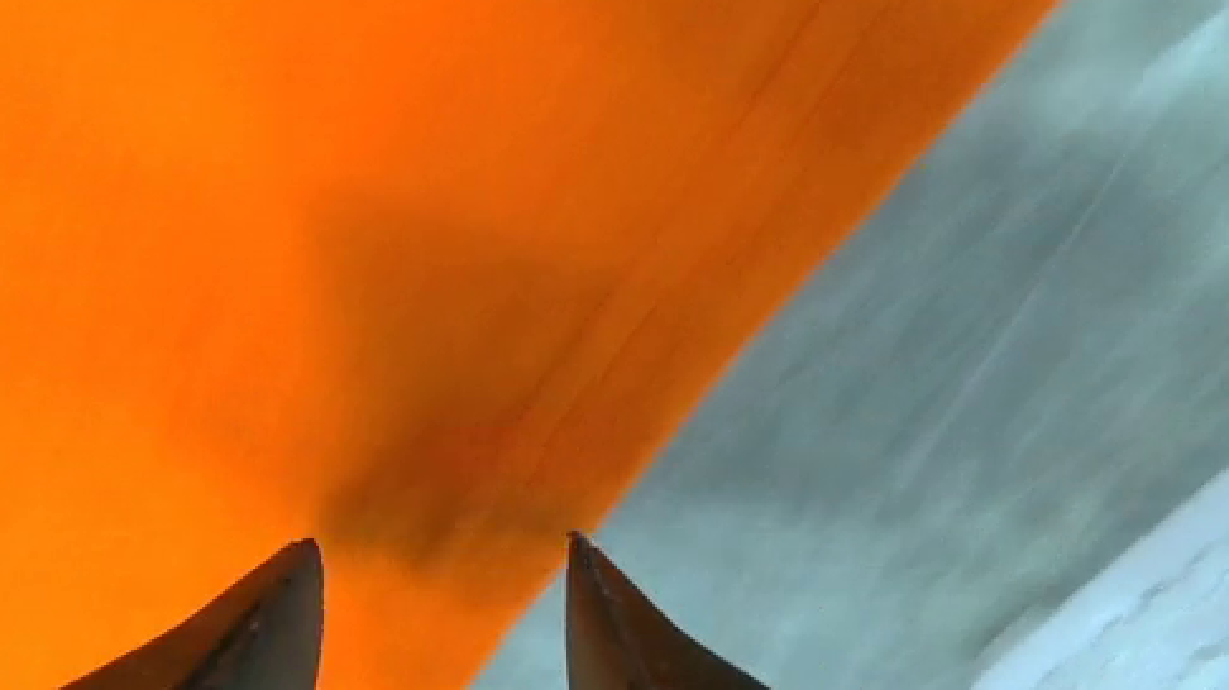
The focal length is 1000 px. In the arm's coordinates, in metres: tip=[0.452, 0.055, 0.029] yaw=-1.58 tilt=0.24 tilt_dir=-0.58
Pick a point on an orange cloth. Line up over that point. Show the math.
Orange cloth: pixel (142, 213)
Going straight down, the gripper lands at: (433, 519)
Error right in the image ~ -0.034 m
Error up in the image ~ 0.055 m
Image right, in the arm's axes = (cos(yaw), sin(yaw)) = (cos(-1.58), sin(-1.58)) = (-0.009, -1.000)
Image up, in the arm's axes = (-sin(yaw), cos(yaw)) = (1.000, -0.009)
Move = error right * image right + error up * image up = -0.034 * (-0.009, -1.000) + 0.055 * (1.000, -0.009) = (0.055, 0.034) m
Goal = tip + move = (0.452, 0.055) + (0.055, 0.034) = (0.507, 0.089) m
Length of the move = sqrt(0.055**2 + 0.034**2) = 0.065 m
Already lined up (within 0.02 m)? 0.065 >= 0.02, so no
